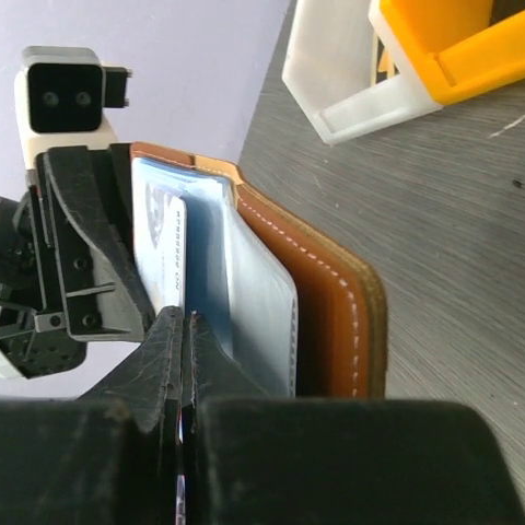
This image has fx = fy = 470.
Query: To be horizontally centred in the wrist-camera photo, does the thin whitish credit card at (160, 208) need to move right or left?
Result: right
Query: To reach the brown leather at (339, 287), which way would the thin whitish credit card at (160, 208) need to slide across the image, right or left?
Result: right
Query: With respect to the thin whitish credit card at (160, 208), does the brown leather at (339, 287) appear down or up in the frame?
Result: down
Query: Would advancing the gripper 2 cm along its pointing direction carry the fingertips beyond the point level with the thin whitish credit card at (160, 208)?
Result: no
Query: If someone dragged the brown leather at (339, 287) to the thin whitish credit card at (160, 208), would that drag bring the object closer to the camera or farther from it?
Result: farther
